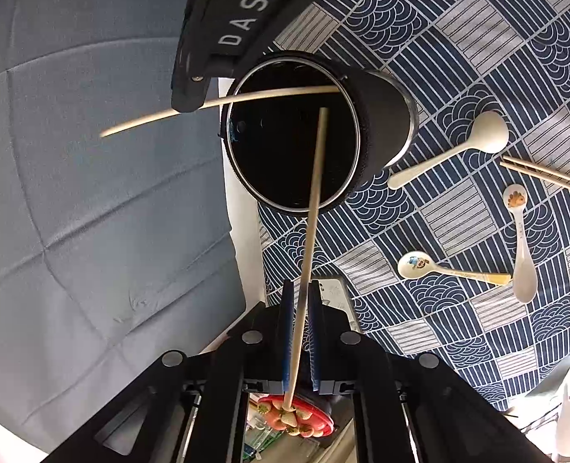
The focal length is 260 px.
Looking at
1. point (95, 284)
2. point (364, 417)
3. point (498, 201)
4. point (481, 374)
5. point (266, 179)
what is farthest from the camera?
point (481, 374)

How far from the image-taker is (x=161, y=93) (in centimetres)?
26.9

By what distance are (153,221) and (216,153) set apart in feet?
0.488

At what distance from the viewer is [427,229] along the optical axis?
0.884 ft

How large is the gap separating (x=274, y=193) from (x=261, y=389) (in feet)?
0.440

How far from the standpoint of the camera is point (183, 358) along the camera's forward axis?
0.220ft

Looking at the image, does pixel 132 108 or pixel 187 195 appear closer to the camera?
pixel 132 108

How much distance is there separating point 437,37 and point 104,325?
1.800ft

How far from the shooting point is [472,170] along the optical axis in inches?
8.26

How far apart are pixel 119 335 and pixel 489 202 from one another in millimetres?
530

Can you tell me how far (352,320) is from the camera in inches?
15.57

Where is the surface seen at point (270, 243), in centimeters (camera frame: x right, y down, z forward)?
(-2.5, 2.0, 43.6)

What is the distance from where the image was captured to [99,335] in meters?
0.282

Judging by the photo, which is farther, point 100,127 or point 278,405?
point 278,405

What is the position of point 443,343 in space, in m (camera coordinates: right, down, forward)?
(0.246, 0.178, 0.318)

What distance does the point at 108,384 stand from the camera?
302mm

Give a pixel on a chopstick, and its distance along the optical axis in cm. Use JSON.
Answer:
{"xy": [313, 204], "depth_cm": 13.8}

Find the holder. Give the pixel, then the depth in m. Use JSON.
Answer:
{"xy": [382, 129], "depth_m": 0.141}

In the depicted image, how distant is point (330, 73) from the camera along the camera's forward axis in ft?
0.367
